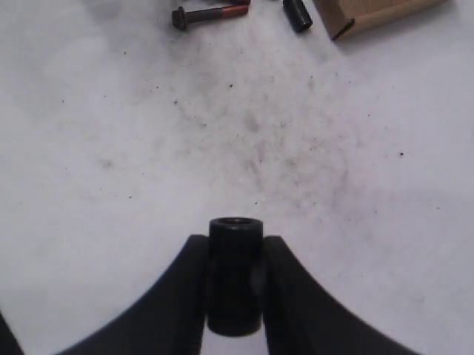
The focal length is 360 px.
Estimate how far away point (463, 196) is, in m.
0.368
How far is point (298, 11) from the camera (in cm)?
35.6
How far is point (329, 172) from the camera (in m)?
0.346
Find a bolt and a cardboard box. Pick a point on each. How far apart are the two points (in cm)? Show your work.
Bolt: pixel (181, 18), depth ≈ 33.0 cm
Cardboard box: pixel (346, 18), depth ≈ 33.8 cm
Gap in the image plane ≈ 15.1 cm
Depth gap = 33.8 - 33.0 = 0.8 cm
Total distance = √(gap in the image plane² + depth gap²) = √(15.1² + 0.8²) = 15.1 cm
